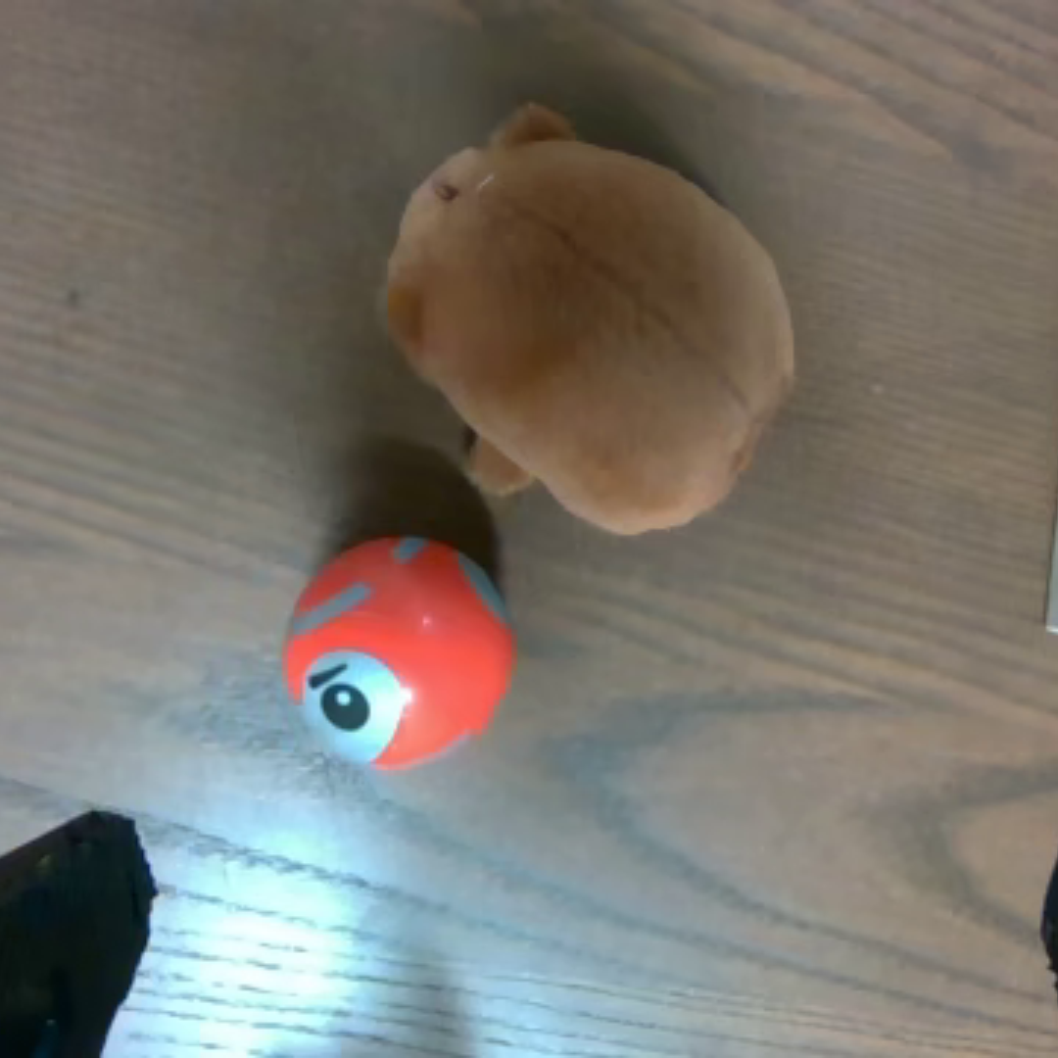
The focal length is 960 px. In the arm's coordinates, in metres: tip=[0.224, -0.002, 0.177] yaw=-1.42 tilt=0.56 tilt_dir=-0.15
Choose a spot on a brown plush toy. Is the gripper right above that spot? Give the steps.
Brown plush toy: pixel (586, 298)
Going straight down, the gripper lands at: (470, 711)
Error right in the picture ≈ 0.021 m
Error up in the picture ≈ 0.095 m
Picture right, in the arm's axes = (cos(yaw), sin(yaw)) = (cos(-1.42), sin(-1.42)) = (0.150, -0.989)
Picture up, in the arm's axes = (-sin(yaw), cos(yaw)) = (0.989, 0.150)
Move = error right × picture right + error up × picture up = 0.021 × (0.150, -0.989) + 0.095 × (0.989, 0.150) = (0.097, -0.007) m
New position = tip + move = (0.224, -0.002) + (0.097, -0.007) = (0.321, -0.009) m
Length of the move = √(0.097² + (-0.007)²) = 0.097 m
Lined up (within 0.02 m)? 0.097 ≥ 0.02, so no
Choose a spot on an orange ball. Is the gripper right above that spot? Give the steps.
Orange ball: pixel (404, 650)
Going straight down, the gripper lands at: (470, 711)
Error right in the picture ≈ -0.016 m
Error up in the picture ≈ 0.015 m
Picture right, in the arm's axes = (cos(yaw), sin(yaw)) = (cos(-1.42), sin(-1.42)) = (0.150, -0.989)
Picture up, in the arm's axes = (-sin(yaw), cos(yaw)) = (0.989, 0.150)
Move = error right × picture right + error up × picture up = -0.016 × (0.150, -0.989) + 0.015 × (0.989, 0.150) = (0.012, 0.018) m
New position = tip + move = (0.224, -0.002) + (0.012, 0.018) = (0.236, 0.016) m
Length of the move = √(0.012² + 0.018²) = 0.022 m
Lined up (within 0.02 m)? 0.022 ≥ 0.02, so no
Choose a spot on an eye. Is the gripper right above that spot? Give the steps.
Eye: pixel (357, 695)
Going straight down, the gripper lands at: (470, 711)
Error right in the picture ≈ -0.027 m
Error up in the picture ≈ 0.004 m
Picture right, in the arm's axes = (cos(yaw), sin(yaw)) = (cos(-1.42), sin(-1.42)) = (0.150, -0.989)
Picture up, in the arm's axes = (-sin(yaw), cos(yaw)) = (0.989, 0.150)
Move = error right × picture right + error up × picture up = -0.027 × (0.150, -0.989) + 0.004 × (0.989, 0.150) = (0.000, 0.027) m
New position = tip + move = (0.224, -0.002) + (0.000, 0.027) = (0.224, 0.025) m
Length of the move = √(0.000² + 0.027²) = 0.027 m
Lined up (within 0.02 m)? 0.027 ≥ 0.02, so no
